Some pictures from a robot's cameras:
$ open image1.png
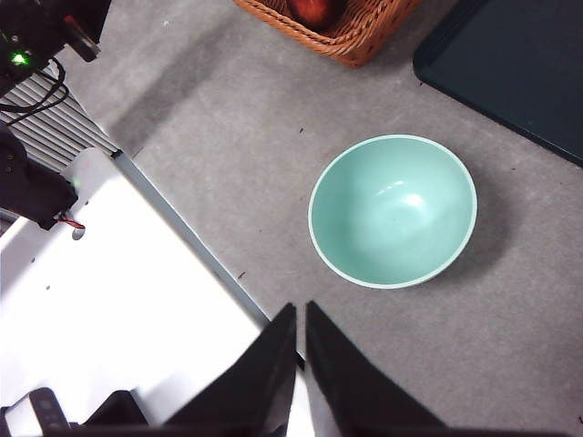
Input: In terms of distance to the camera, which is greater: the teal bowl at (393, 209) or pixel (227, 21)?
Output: Pixel (227, 21)
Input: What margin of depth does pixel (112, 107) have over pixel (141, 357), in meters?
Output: Approx. 0.148 m
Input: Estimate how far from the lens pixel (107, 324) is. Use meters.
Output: Approx. 0.417 m
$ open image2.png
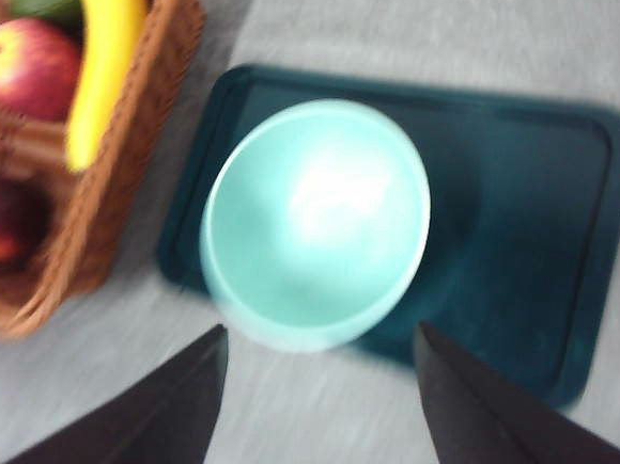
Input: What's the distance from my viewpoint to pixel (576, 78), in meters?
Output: Approx. 0.263 m
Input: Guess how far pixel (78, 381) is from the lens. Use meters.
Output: Approx. 0.339 m
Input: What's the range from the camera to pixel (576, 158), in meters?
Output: Approx. 0.251 m
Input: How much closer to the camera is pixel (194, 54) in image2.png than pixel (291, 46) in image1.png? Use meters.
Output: 0.095 m
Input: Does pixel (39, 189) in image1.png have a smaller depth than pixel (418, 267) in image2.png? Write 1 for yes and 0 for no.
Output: 0
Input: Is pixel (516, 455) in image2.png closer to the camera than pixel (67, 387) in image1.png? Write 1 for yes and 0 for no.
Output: 1
